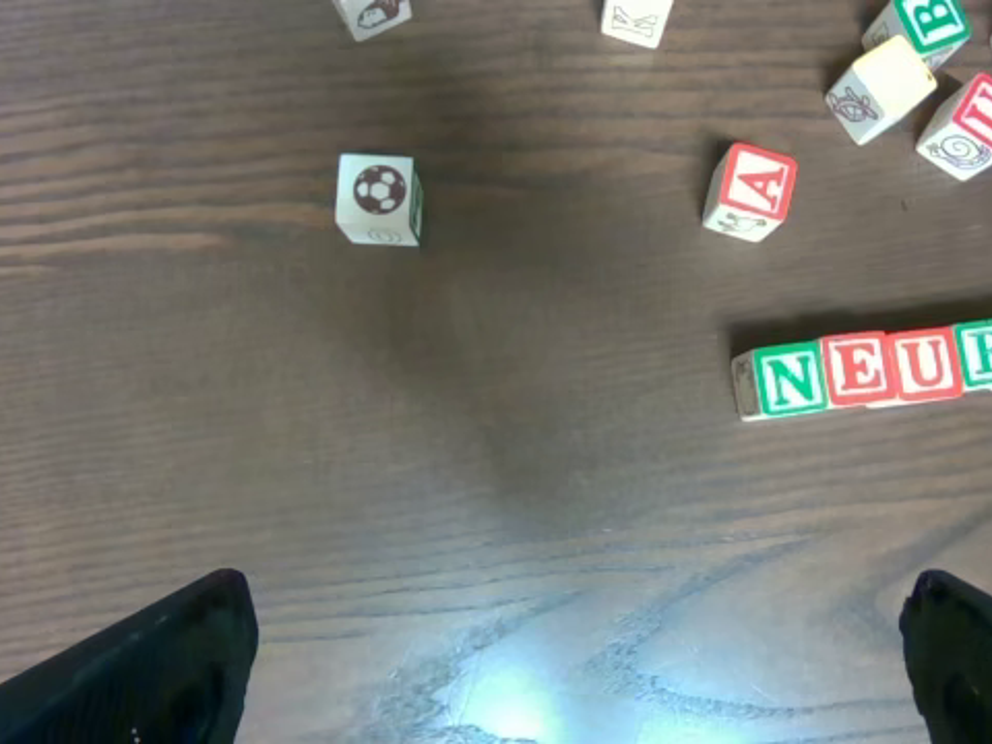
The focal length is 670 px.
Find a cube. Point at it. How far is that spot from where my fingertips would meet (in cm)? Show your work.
Where the fingertips would meet: at (566, 610), depth ≈ 9.5 cm
Cube: at (887, 81), depth ≈ 29.8 cm
Forward = object depth − fingertip depth = 29.8 − 9.5 = 20.3 cm
Right of the fingertips ≈ 14.2 cm
Down from the fingertips ≈ -16.4 cm
Straight-line distance = √(forward² + right² + down²) = √(20.3² + 14.2² + (-16.4)²) = 29.7 cm
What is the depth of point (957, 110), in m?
0.301
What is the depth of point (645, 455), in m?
0.306
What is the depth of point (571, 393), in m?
0.306
